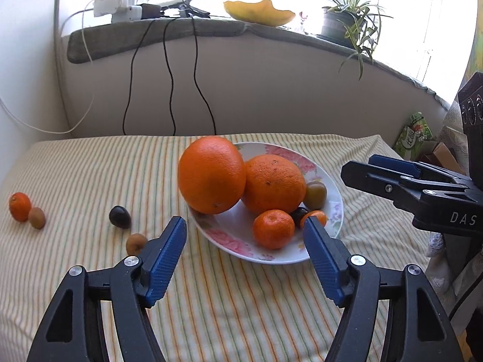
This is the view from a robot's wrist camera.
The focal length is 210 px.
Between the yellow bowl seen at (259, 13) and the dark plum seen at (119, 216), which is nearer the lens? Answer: the dark plum
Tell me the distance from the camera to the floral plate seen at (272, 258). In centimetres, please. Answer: about 16.3 cm
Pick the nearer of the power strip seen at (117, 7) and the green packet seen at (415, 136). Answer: the power strip
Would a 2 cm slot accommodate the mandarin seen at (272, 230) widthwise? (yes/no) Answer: no
